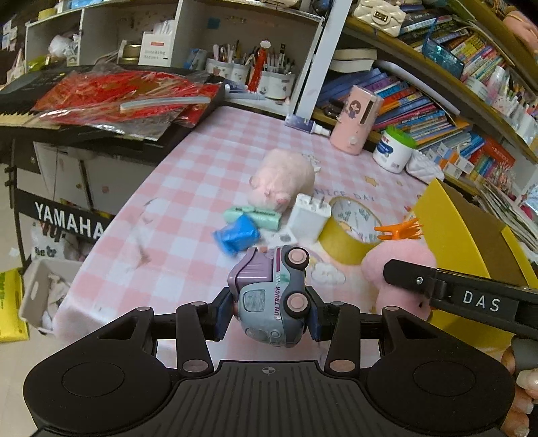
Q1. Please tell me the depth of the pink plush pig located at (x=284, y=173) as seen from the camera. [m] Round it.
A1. 0.30 m

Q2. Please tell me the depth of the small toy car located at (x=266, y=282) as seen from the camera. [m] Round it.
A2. 0.13 m

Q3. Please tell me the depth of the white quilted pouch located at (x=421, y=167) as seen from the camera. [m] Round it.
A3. 0.59 m

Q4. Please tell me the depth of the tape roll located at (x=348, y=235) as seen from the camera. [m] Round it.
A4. 0.29 m

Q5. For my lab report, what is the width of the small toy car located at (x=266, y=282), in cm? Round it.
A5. 4 cm

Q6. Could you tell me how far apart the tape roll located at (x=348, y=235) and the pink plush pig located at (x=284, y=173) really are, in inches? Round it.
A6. 4 in

